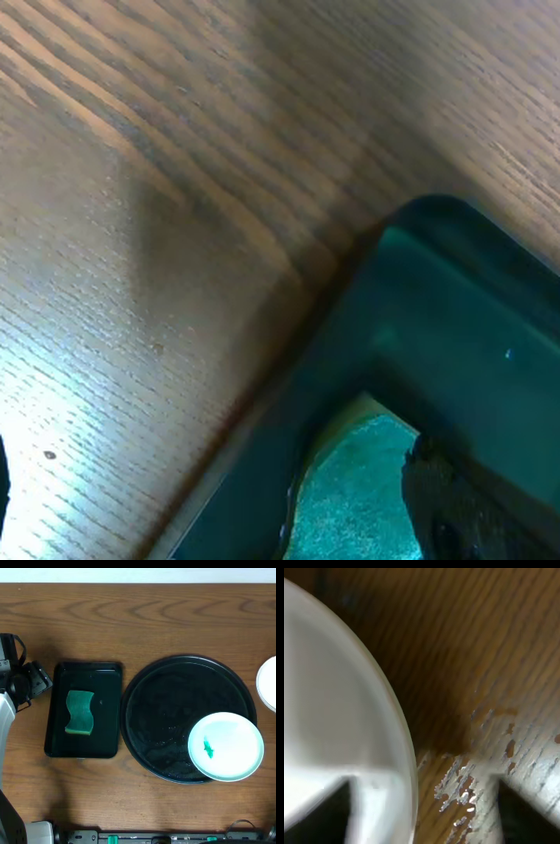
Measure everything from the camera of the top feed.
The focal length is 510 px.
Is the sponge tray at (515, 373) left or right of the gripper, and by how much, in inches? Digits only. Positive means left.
-5.7

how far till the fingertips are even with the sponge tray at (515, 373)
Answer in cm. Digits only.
12.1

